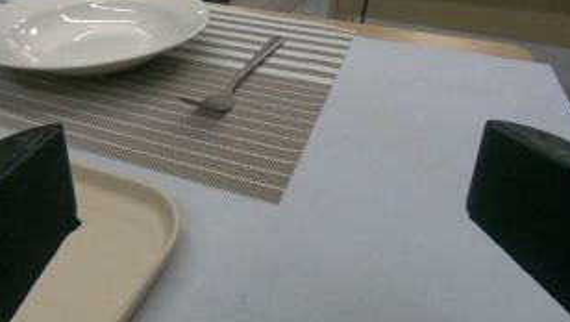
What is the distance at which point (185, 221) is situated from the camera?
21.5 cm

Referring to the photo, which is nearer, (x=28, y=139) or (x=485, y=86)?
(x=28, y=139)

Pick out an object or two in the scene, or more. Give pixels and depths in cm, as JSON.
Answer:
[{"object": "plate", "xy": [86, 23], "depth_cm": 39.7}, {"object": "fork", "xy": [235, 82], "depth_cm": 33.0}]

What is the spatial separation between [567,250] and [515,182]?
0.59 inches

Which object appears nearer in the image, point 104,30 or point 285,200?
point 285,200

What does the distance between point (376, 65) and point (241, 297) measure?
270 millimetres

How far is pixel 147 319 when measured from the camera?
0.17 m

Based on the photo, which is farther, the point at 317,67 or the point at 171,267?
the point at 317,67

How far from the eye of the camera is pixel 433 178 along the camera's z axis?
0.26 m

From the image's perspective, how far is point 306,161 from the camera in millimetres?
262

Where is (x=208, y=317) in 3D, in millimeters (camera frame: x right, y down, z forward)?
(-33, 68, 174)

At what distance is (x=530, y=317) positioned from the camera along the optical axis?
18.7 centimetres

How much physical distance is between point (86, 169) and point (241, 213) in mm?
93

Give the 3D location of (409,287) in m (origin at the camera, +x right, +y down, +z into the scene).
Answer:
(0.057, 0.058, 0.195)

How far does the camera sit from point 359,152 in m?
0.27

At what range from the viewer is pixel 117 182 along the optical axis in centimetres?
21.6

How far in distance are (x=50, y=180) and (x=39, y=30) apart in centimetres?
37.5

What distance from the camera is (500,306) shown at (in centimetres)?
19.0
